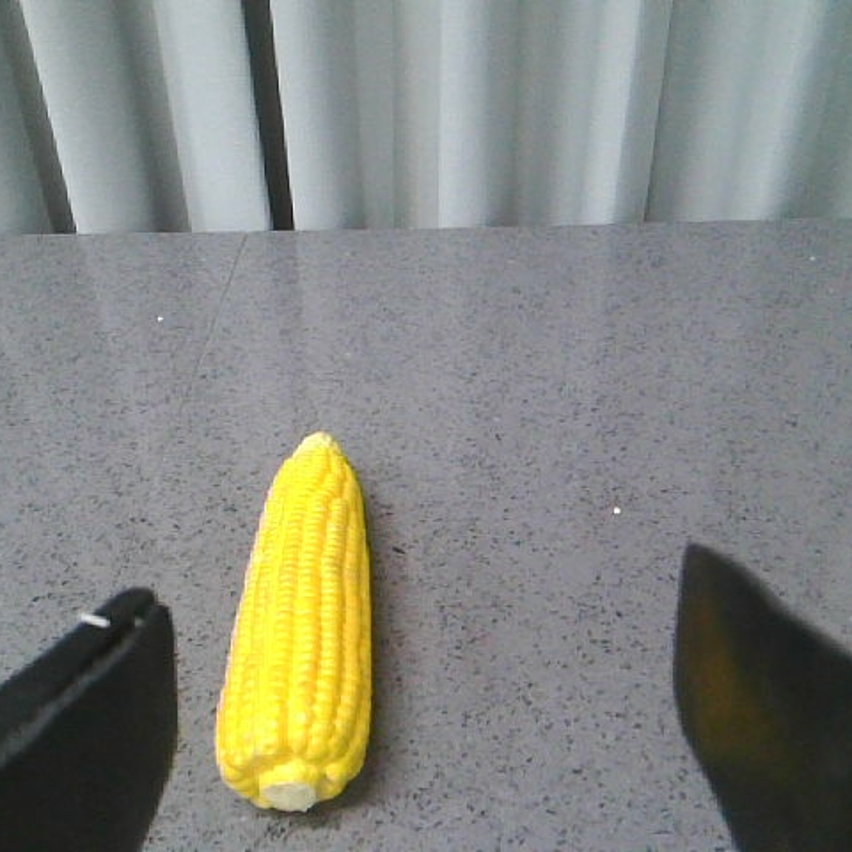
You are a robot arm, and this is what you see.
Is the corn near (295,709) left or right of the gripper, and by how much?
0.041 metres to the left.
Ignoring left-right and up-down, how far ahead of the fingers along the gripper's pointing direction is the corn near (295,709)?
0.128 metres.
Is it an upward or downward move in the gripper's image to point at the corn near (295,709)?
Down.
